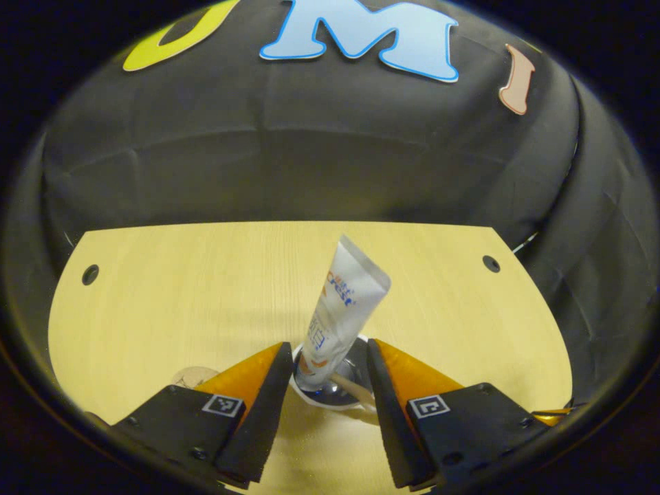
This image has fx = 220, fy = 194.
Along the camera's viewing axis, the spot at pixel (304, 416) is 7.7 inches out.
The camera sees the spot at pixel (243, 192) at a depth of 17.5 inches.
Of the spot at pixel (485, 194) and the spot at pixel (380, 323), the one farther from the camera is the spot at pixel (485, 194).
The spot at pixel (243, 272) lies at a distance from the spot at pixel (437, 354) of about 13.9 inches.
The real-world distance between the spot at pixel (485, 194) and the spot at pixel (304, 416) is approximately 29.0 inches.
